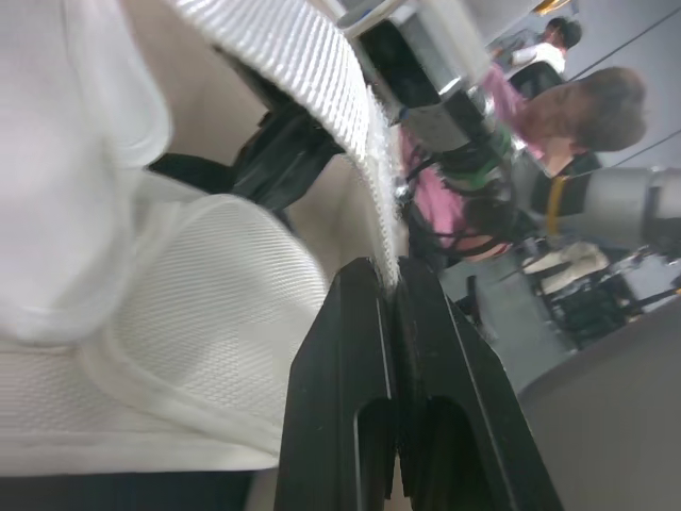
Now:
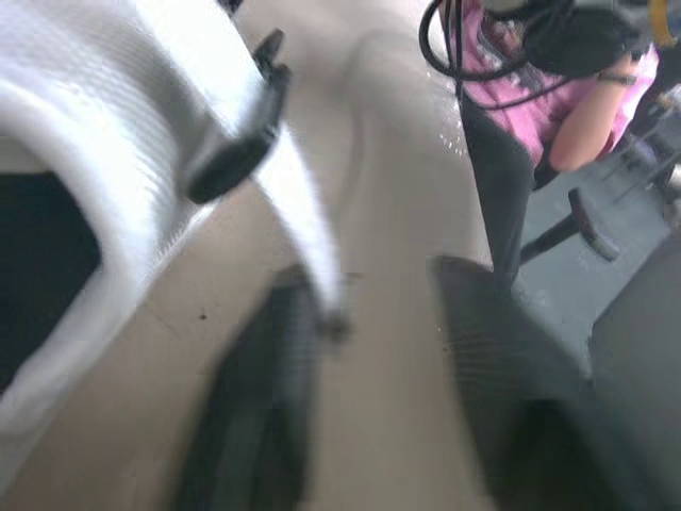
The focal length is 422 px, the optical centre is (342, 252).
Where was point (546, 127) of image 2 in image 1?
[460, 217]
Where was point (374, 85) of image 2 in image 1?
[355, 221]
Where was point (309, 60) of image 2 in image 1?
[315, 200]
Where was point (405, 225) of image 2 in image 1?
hidden
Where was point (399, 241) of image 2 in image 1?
hidden
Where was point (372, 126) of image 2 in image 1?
hidden
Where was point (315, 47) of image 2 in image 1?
[319, 185]
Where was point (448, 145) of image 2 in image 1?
hidden
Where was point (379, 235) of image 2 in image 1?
hidden
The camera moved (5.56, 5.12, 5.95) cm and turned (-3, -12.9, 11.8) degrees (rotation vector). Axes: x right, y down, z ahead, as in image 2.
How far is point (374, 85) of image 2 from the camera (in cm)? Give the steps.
In image 1: (355, 221)
Lens distortion: small
Corrected for the turn = (355, 221) rotated by (3, 12.9, -11.8) degrees = (443, 185)
Disparity in y = 185 − 85 = 100 px
Pixels from centre = 185 − 252 = -67 px
Depth = (focal length × move down − pixels from centre × move ahead) / disparity = (422 × 5.12 − (-67) × 5.95) / 100 = (2160.64 − (-398.65)) / 100 = 2559.29 / 100 = 25.6 cm
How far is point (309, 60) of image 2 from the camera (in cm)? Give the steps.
In image 1: (315, 200)
Lens distortion: small
Corrected for the turn = (315, 200) rotated by (3, 12.9, -11.8) degrees = (398, 174)
Disparity in y = 174 − 60 = 114 px
Pixels from centre = 174 − 252 = -78 px
Depth = (focal length × move down − pixels from centre × move ahead) / disparity = (422 × 5.12 − (-78) × 5.95) / 114 = (2160.64 − (-464.1)) / 114 = 2624.74 / 114 = 23.0 cm
